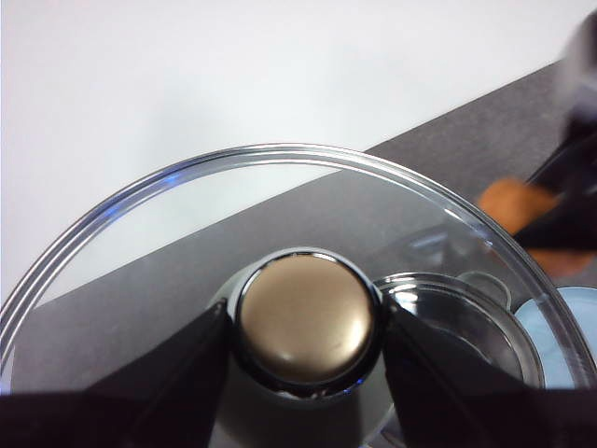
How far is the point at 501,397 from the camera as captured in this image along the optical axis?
0.212 ft

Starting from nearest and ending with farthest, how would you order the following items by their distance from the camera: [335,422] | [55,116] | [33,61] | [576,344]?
[335,422] < [576,344] < [33,61] < [55,116]

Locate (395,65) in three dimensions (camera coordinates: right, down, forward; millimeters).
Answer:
(184, -324, 866)

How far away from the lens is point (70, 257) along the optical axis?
0.532 ft

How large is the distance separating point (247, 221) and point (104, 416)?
0.82 metres

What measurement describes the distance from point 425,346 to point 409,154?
2.877ft

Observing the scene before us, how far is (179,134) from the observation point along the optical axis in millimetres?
756

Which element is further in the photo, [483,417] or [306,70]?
[306,70]

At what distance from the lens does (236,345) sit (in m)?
0.11

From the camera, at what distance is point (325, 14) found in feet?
2.44

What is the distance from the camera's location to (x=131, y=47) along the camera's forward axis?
2.118ft

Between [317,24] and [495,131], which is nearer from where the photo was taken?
[317,24]

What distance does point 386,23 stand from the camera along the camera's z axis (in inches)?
31.60

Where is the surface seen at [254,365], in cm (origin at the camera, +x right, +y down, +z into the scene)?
(-1.3, 3.5, 10.4)

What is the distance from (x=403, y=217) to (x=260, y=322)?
584 millimetres

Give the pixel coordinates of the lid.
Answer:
(281, 243)

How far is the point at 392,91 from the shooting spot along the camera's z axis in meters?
0.90

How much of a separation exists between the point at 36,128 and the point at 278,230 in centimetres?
43.1
